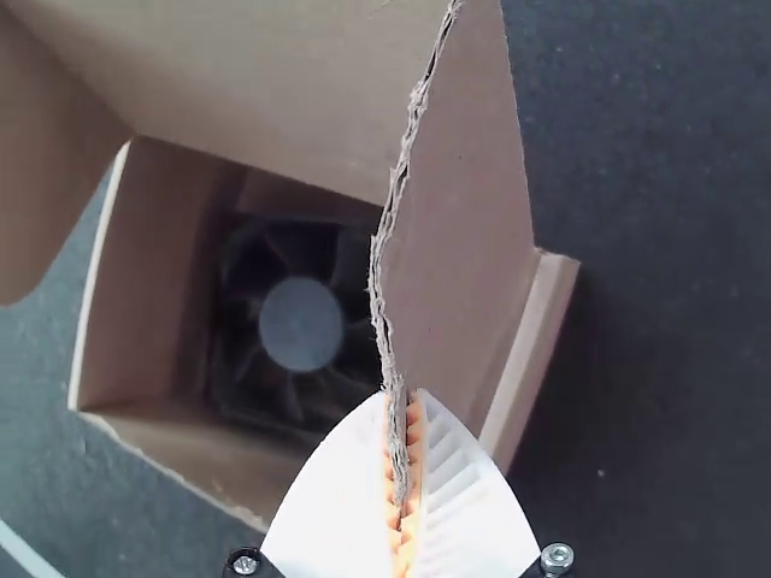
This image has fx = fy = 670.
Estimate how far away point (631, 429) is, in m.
0.263
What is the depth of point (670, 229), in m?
0.257
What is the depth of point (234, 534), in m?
0.333
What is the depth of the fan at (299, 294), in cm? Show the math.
True span ≈ 10.2 cm
Edge pixels: (289, 434), (305, 219)
Span in pixels = √((305 − 289)² + (434 − 219)²) = 216 px
Depth = focal length × true span / span in pixels = 670 × 10.2 / 216 = 31.6 cm
